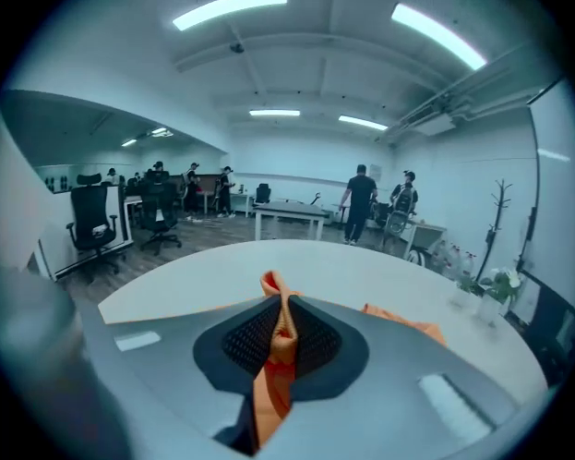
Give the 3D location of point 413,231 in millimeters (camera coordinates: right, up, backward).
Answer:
(2352, -36, -2101)

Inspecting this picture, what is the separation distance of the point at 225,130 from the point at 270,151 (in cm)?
164.6

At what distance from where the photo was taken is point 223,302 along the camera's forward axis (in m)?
0.239

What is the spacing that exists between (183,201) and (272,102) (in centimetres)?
411.8

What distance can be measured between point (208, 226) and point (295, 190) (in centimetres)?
291.4

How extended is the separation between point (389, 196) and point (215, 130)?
5.929 meters

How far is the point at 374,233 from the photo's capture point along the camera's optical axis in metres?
4.074

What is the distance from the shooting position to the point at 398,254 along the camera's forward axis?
2.462 m

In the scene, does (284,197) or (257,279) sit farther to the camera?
(284,197)

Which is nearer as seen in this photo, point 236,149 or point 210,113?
point 210,113

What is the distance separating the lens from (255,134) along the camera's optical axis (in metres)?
4.126

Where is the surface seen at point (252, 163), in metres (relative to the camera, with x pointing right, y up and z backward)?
(-1.203, 2.262, -4.439)

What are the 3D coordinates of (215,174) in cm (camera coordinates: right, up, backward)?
(-261.3, 202.0, -453.2)

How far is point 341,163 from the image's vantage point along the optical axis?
409.7 centimetres

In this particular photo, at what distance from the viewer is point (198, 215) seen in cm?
398.8

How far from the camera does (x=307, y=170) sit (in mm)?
4311

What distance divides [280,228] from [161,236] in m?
2.542

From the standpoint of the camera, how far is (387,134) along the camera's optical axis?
122.94 inches

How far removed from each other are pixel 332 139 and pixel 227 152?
350.5 cm

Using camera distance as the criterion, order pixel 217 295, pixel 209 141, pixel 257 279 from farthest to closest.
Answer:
pixel 209 141, pixel 257 279, pixel 217 295

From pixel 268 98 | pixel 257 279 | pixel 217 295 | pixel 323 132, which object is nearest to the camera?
pixel 217 295

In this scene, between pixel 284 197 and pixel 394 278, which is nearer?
pixel 394 278

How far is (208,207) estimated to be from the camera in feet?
16.070
